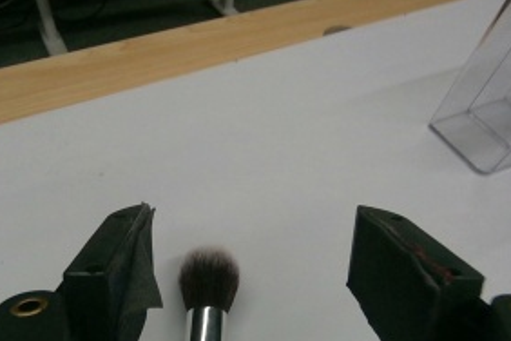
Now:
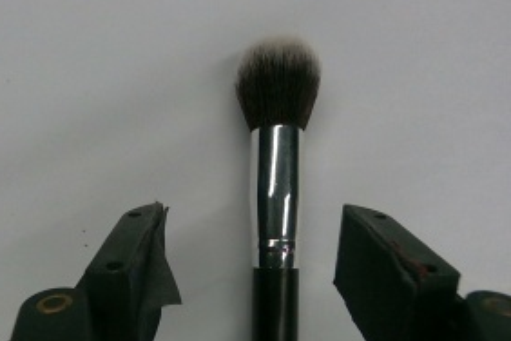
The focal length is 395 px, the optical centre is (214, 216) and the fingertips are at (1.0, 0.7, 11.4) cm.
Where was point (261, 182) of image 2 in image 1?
out of view
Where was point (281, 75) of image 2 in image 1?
[209, 271]
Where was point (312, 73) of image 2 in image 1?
[232, 272]
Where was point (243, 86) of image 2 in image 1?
[183, 278]
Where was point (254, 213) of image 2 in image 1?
out of view
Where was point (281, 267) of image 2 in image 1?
out of view
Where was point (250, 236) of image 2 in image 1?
out of view
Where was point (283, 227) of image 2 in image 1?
out of view
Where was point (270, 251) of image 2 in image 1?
out of view
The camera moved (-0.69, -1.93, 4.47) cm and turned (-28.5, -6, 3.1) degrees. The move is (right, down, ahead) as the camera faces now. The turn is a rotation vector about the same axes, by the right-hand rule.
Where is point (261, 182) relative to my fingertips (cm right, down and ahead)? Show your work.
Same point in image 1: out of view, so can't triangulate
Depth ≈ 14.2 cm
Right of the camera = (x - centre x) × depth / focal length = (261 - 214) × 14.2 / 395 = 1.7 cm
Down from the camera = (y - centre y) × depth / focal length = (182 - 216) × 14.2 / 395 = -1.2 cm
From the fingertips = (right, down, depth) - fingertips = (1.7, -1.2, 14.2) - (1.0, 0.7, 11.4) = (0.7, -1.9, 2.8) cm
Would the fingertips close on that exact spot? no
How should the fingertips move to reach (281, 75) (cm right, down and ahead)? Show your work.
Same point in image 1: (209, 271)
Lens distortion: small
With the camera's turn undone = (209, 271) rotated by (28.5, 6, -3.1) degrees = (250, 66)
Disparity in x = 250 - 281 = -31 px
Pixels from centre = 250 - 214 = 36 px
Depth = (focal length × move right - pixels from centre × move ahead) / disparity = (395 × (-0.69) - 36 × 4.47) / (-31) = (-272.55 - 160.92) / (-31) = -433.47 / (-31) = 14.0 cm
Right of the camera = (x - centre x) × depth / focal length = (281 - 214) × 14.0 / 395 = 2.4 cm
Down from the camera = (y - centre y) × depth / focal length = (75 - 216) × 14.0 / 395 = -5.0 cm
From the fingertips = (right, down, depth) - fingertips = (2.4, -5.0, 14.0) - (1.0, 0.7, 11.4) = (1.4, -5.7, 2.6) cm
Would the fingertips close on that exact spot? no
